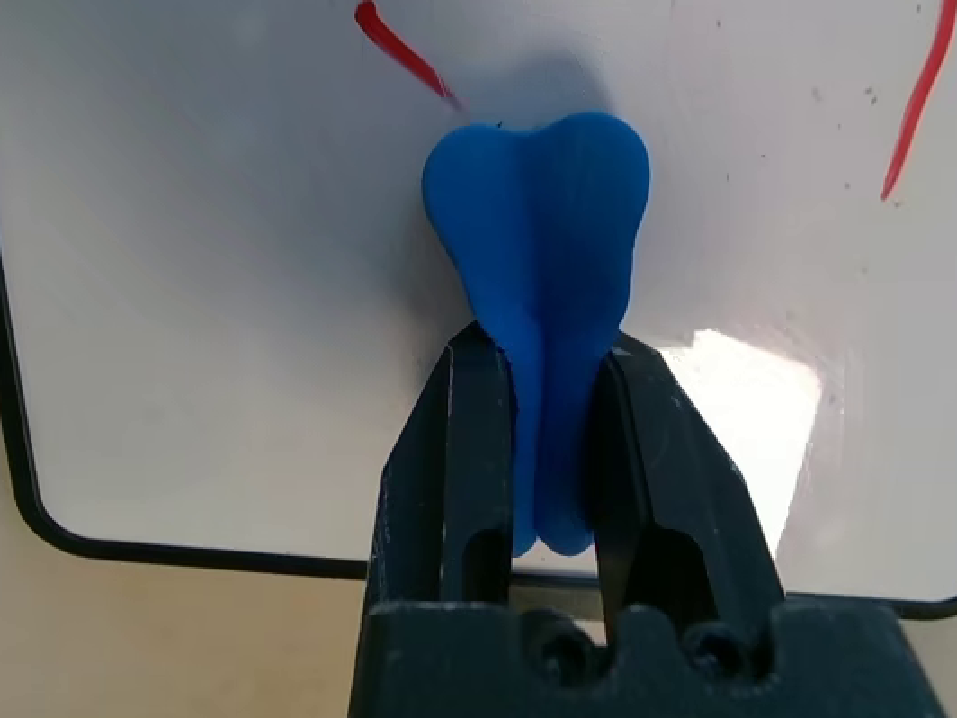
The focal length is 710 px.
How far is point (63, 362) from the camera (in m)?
0.144
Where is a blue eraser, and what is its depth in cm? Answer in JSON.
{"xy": [531, 209], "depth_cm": 10.4}
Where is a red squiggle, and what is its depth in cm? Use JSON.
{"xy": [376, 29], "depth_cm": 12.0}
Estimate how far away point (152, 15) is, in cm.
12.0
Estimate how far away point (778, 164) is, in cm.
12.8
